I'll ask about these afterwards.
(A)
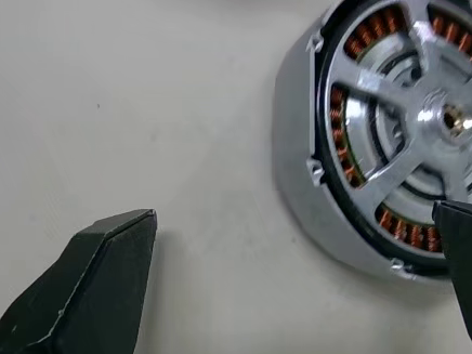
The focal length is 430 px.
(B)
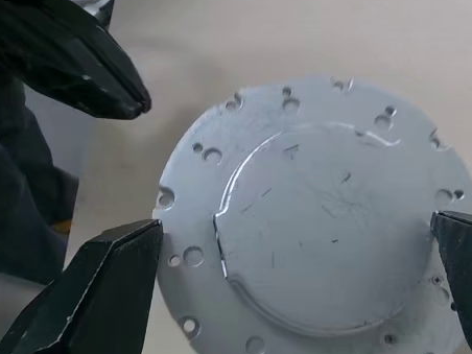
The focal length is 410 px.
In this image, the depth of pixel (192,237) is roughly 10 centimeters.
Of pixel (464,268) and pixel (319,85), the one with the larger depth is pixel (319,85).
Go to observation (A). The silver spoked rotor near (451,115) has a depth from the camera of 13 centimeters.
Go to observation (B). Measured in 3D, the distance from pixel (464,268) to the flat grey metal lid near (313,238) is 3 centimeters.
